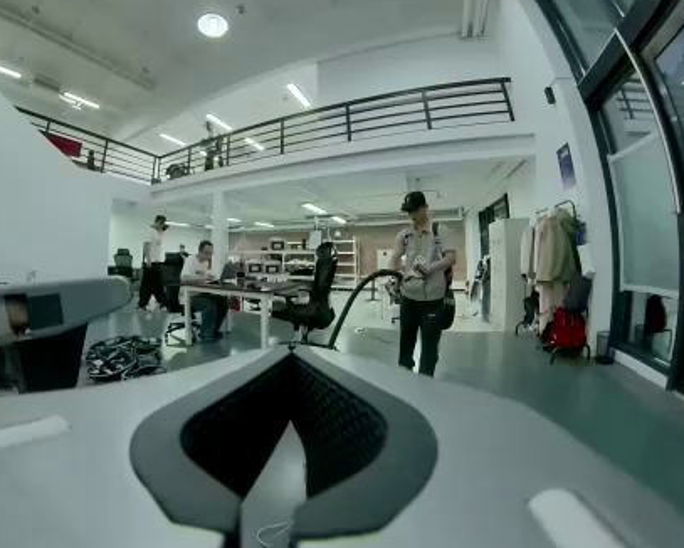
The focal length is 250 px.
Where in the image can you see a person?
(420,279)

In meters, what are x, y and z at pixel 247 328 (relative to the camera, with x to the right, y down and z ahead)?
(-1.285, 0.796, 3.409)

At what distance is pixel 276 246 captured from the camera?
4.20m

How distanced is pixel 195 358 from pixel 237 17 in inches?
219.55

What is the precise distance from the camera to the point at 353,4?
2999 millimetres

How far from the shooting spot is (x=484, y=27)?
260.3cm

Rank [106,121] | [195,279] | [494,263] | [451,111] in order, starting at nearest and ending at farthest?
1. [195,279]
2. [451,111]
3. [494,263]
4. [106,121]

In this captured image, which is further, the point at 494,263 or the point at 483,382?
the point at 494,263

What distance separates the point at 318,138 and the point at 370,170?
43.92 inches

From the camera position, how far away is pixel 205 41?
328.3 cm

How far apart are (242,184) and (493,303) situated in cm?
467.1

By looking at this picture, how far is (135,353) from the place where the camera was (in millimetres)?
1793

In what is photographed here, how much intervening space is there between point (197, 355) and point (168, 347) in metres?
0.41

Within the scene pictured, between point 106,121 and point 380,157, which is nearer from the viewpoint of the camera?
point 380,157

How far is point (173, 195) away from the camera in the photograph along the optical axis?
15.002 feet

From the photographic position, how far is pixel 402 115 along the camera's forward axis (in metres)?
3.36

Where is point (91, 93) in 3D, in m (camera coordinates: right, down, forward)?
(-6.668, -4.633, 3.657)

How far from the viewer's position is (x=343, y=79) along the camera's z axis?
11.683 ft
